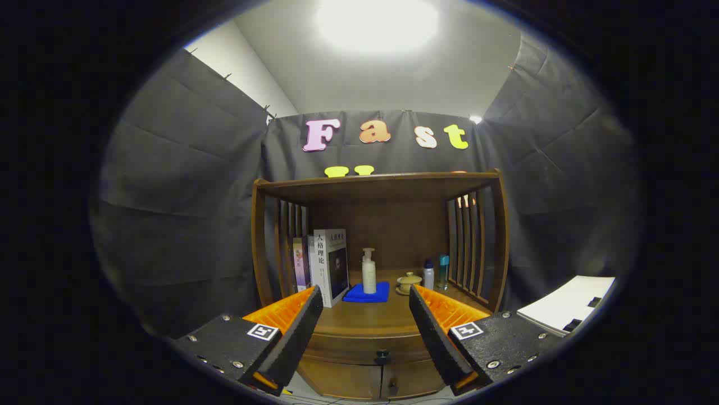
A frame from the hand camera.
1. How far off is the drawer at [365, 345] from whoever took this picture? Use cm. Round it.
28 cm
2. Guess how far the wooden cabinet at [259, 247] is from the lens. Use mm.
333 mm
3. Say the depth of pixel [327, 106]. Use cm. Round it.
231 cm
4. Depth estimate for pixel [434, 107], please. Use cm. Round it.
210 cm
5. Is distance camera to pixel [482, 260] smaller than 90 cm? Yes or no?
yes
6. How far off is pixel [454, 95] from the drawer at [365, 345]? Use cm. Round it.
290 cm
